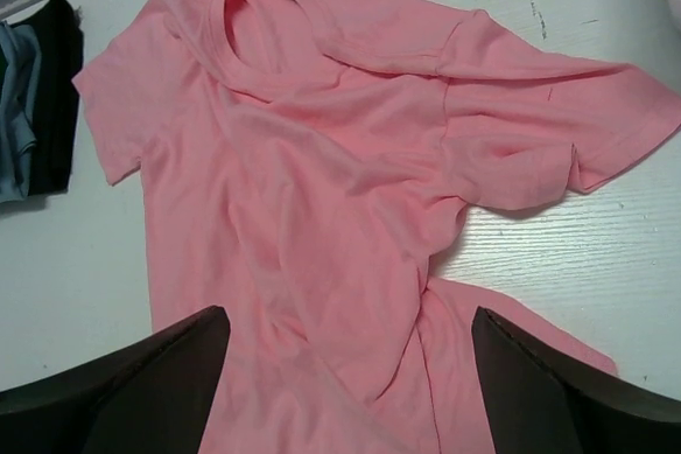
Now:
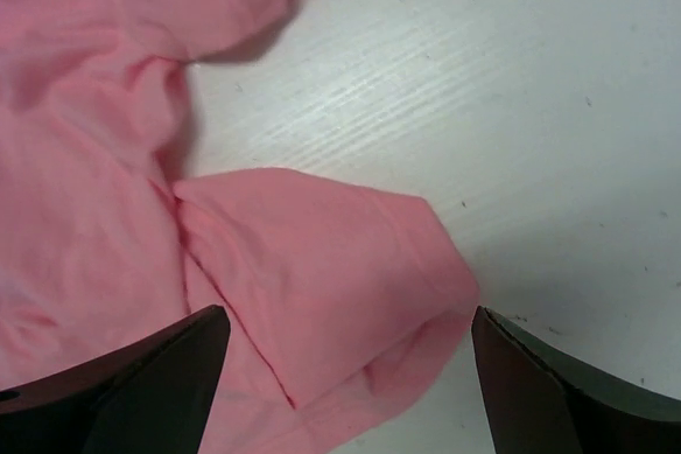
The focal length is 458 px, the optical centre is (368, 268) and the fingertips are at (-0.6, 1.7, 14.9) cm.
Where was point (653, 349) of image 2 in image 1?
out of view
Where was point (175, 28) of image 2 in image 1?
[483, 187]
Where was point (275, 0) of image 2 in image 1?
[557, 192]
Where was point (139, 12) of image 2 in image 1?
[463, 170]
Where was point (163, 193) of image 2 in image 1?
[421, 281]
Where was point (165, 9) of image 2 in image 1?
[480, 174]
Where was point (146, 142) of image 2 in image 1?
[431, 247]
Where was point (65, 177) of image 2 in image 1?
[356, 245]
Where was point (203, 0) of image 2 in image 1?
[509, 177]
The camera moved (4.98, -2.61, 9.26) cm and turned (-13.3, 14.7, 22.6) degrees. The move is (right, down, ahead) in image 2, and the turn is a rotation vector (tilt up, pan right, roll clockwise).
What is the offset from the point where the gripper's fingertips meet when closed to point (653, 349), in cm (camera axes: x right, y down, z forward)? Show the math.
Same point in image 1: out of view, so can't triangulate
Depth ≈ 23.5 cm
Right of the camera ≈ 14.8 cm
Down from the camera ≈ 4.2 cm
Offset = (right, down, depth) − fingertips = (14.8, 4.2, 23.5) − (-0.6, 1.7, 14.9) = (15.4, 2.5, 8.6) cm
Between the fingers? no
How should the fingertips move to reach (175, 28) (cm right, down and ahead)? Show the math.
Same point in image 1: (483, 187)
Lens distortion: small
Corrected for the turn = (483, 187) rotated by (13.3, -14.7, -22.6) degrees = (306, 58)
Shift in x = 306 − 175 = 131 px
Pixels from centre = 306 − 368 = -62 px
Depth = (focal length × move right − pixels from centre × move ahead) ÷ shift = (458 × 4.98 − (-62) × 9.26) ÷ 131 = (2280.84 − (-574.12)) ÷ 131 = 2854.96 ÷ 131 = 21.8 cm
Right of the camera ≈ -9.3 cm
Down from the camera ≈ -11.6 cm
Offset = (right, down, depth) − fingertips = (-9.3, -11.6, 21.8) − (-0.6, 1.7, 14.9) = (-8.7, -13.3, 6.9) cm
Between the fingers? no
